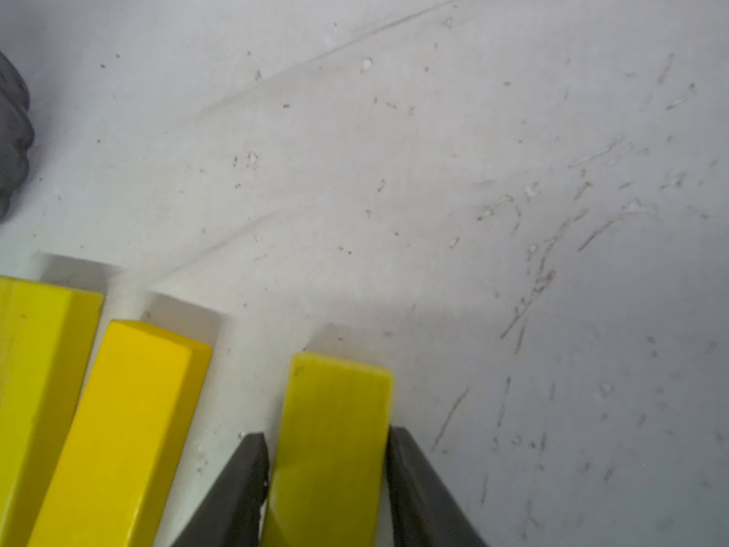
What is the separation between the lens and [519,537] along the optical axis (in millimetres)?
98

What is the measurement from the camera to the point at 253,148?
0.117 m

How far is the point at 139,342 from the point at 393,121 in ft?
0.355

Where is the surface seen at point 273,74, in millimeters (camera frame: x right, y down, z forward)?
(-36, -72, 121)

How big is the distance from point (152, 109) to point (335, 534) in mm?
148

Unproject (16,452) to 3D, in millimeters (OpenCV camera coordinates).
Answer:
(-105, 51, 88)

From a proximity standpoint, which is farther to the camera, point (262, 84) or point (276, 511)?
point (262, 84)

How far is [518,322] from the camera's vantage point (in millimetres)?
107

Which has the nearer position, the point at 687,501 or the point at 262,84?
the point at 687,501

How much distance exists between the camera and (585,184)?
0.372 feet

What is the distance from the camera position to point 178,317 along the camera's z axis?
0.351 ft

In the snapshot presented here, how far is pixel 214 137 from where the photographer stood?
4.61 inches

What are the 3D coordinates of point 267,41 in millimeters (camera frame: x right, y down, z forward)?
(-39, -86, 124)

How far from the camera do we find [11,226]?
0.112 meters

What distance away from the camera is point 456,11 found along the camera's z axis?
126mm

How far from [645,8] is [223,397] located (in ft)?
0.627

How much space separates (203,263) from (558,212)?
11.8cm

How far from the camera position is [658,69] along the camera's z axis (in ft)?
0.399

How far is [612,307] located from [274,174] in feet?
0.373

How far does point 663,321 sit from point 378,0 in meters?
0.139

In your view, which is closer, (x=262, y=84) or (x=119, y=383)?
(x=119, y=383)
